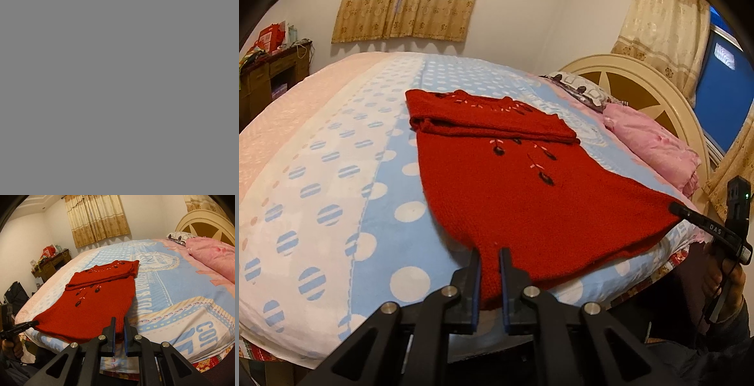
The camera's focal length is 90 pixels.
<question>Depth reading at the sweater seen at (x=94, y=306)?</question>
<answer>~25.6cm.</answer>
<question>Along the camera's optical axis, how much farther is the point at (x=120, y=263) than the point at (x=171, y=273)?</question>
<answer>~18.5cm.</answer>
<question>Depth comparison between the point at (x=46, y=264) and the point at (x=53, y=263): which is farther?</question>
<answer>The point at (x=53, y=263).</answer>
<question>Which lies at a shorter distance from the camera: the point at (x=137, y=285) or the cluttered wooden desk seen at (x=50, y=264)?</question>
<answer>The point at (x=137, y=285).</answer>
<question>Measure how far the point at (x=171, y=273) and the sweater seen at (x=94, y=306) are from each other.</question>
<answer>~33.6cm.</answer>
<question>How far away from the viewer does the point at (x=103, y=308) sit?</question>
<answer>~23.7cm.</answer>
<question>Give me the depth of the point at (x=70, y=319).</question>
<answer>~22.9cm.</answer>
